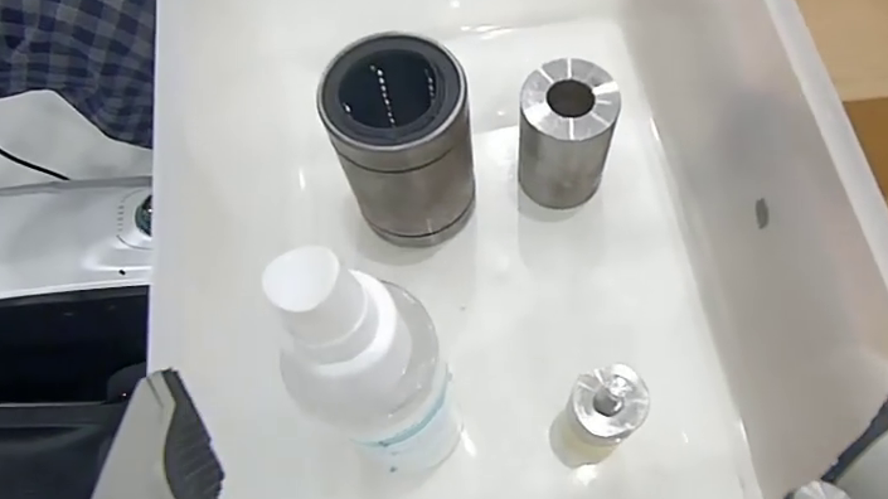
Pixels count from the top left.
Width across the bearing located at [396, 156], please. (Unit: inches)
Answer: 1.9 inches
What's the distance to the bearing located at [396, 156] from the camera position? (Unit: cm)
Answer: 20.1 centimetres
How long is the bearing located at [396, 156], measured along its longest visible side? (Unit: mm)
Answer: 78 millimetres
